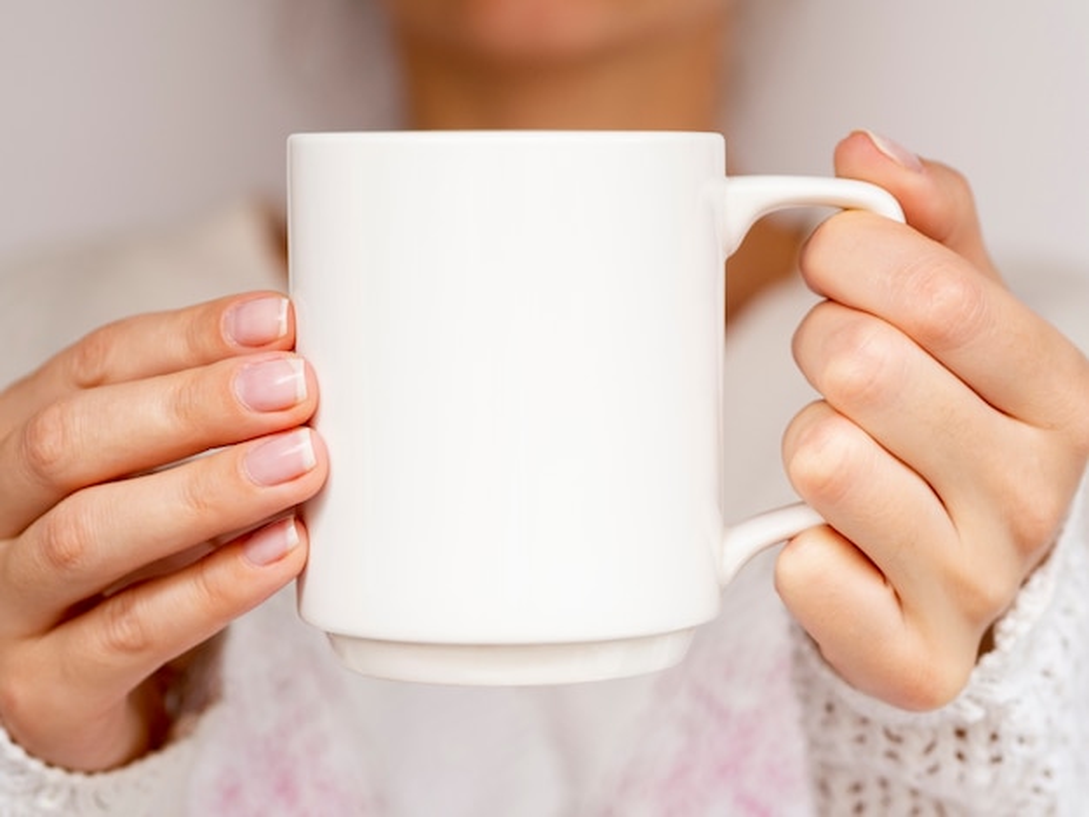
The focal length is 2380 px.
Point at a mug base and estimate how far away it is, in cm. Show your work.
Pixel: (510, 661)
Edges: (343, 661), (681, 657)
Size in the image = √((681 - 343)² + (661 - 657)²) = 338 px
Actual size ≈ 6.4 cm
Distance = focal length × actual size / size in the image = 2380 × 6.4 / 338 = 45.1 cm
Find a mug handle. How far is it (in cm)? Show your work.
Pixel: (733, 228)
Edges: (726, 583), (795, 176)
Size in the image = √((795 - 726)² + (583 - 176)²) = 413 px
Actual size ≈ 8.0 cm
Distance = focal length × actual size / size in the image = 2380 × 8.0 / 413 = 46.1 cm
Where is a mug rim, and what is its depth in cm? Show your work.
Pixel: (503, 136)
Edges: (287, 139), (722, 136)
Size in the image = √((722 - 287)² + (139 - 136)²) = 435 px
Actual size ≈ 7.8 cm
Distance = focal length × actual size / size in the image = 2380 × 7.8 / 435 = 42.7 cm
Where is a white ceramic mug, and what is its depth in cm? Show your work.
Pixel: (524, 393)
Edges: (503, 680), (540, 132)
Size in the image = √((540 - 503)² + (680 - 132)²) = 549 px
Actual size ≈ 10.0 cm
Distance = focal length × actual size / size in the image = 2380 × 10.0 / 549 = 43.4 cm
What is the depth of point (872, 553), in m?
0.472
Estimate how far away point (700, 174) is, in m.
0.441
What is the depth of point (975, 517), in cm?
47.9
